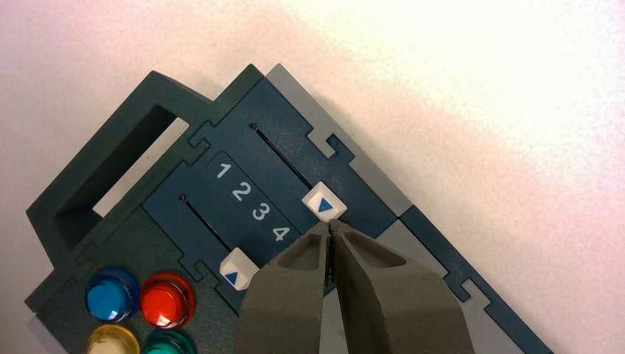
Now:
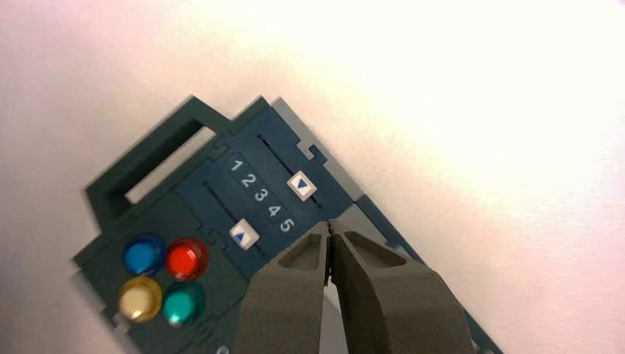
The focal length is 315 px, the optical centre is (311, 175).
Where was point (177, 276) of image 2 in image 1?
[158, 322]
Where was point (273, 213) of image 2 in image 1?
[279, 237]
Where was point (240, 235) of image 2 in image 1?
[234, 274]
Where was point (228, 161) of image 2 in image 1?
[211, 164]
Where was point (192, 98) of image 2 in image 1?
[153, 75]
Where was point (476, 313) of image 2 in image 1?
[556, 336]
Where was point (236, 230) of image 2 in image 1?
[229, 266]
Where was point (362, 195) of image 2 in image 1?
[409, 206]
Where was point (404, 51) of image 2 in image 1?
out of view
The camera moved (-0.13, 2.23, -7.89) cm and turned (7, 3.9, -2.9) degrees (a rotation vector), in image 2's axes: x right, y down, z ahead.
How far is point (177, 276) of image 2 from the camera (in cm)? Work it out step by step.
Same point in image 1: (158, 322)
Lens distortion: small
Corrected for the turn = (158, 322) rotated by (-7, -3.9, 2.9) degrees = (110, 369)
Disparity in y = 369 − 276 = 93 px
Pixels from centre = 369 − 175 = 194 px
Depth = (focal length × move down − pixels from centre × move ahead) ÷ disparity = (315 × 2.23 − 194 × (-7.89)) ÷ 93 = (702.45 − (-1530.66)) ÷ 93 = 2233.11 ÷ 93 = 24.0 cm
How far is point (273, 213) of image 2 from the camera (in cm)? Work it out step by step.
Same point in image 1: (279, 237)
Lens distortion: small
Corrected for the turn = (279, 237) rotated by (-7, -3.9, 2.9) degrees = (251, 277)
Disparity in y = 277 − 213 = 64 px
Pixels from centre = 277 − 175 = 102 px
Depth = (focal length × move down − pixels from centre × move ahead) ÷ disparity = (315 × 2.23 − 102 × (-7.89)) ÷ 64 = (702.45 − (-804.78)) ÷ 64 = 1507.23 ÷ 64 = 23.6 cm
